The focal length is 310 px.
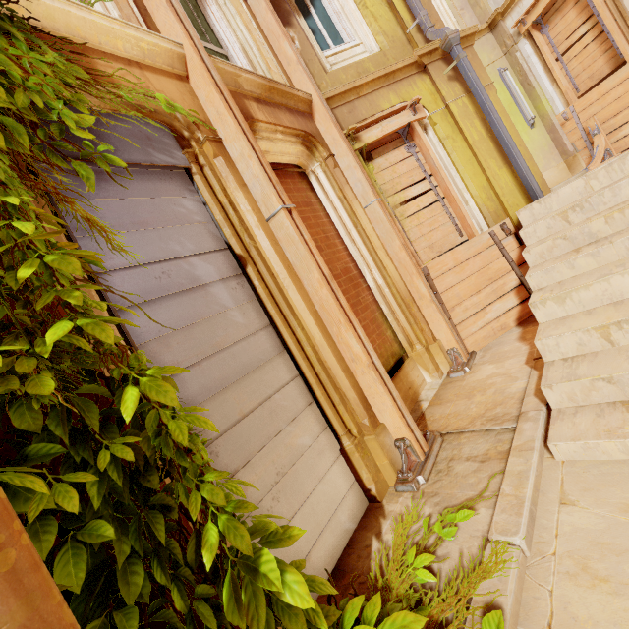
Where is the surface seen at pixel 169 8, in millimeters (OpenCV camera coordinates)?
(-1373, -2899, 2979)

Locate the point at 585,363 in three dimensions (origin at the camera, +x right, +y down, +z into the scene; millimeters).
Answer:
(2315, 416, 2689)

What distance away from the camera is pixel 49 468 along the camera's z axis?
1.28 meters

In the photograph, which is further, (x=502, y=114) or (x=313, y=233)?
(x=502, y=114)

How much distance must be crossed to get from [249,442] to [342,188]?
3.86 meters

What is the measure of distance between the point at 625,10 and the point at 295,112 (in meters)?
7.58

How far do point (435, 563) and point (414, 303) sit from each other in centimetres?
334

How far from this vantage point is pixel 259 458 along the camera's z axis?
239cm

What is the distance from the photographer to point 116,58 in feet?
8.54

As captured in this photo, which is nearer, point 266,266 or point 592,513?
point 592,513

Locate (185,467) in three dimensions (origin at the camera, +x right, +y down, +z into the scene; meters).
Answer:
(-0.69, 0.82, 1.68)

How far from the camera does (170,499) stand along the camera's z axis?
1.61 metres

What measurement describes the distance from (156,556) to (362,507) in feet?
6.52

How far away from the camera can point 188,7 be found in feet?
14.9

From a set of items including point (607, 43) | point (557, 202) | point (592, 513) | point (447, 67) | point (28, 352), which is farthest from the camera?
point (607, 43)

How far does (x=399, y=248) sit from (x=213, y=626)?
174 inches

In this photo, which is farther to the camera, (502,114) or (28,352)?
(502,114)

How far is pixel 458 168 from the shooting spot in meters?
5.30

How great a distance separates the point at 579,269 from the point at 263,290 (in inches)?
133

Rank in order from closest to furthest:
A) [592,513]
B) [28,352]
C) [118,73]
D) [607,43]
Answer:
[28,352], [592,513], [118,73], [607,43]

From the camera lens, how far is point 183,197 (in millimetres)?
2850

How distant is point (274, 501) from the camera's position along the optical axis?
234 centimetres

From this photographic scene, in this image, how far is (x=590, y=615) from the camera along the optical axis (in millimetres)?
1470
